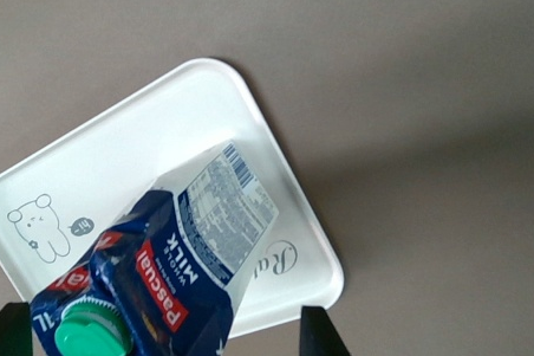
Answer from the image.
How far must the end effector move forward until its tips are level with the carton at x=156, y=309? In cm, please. Estimated 5.4 cm.
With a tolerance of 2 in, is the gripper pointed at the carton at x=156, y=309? Yes
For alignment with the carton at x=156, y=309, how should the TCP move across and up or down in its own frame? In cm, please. The gripper should go 1.0 cm left and 2.3 cm down.
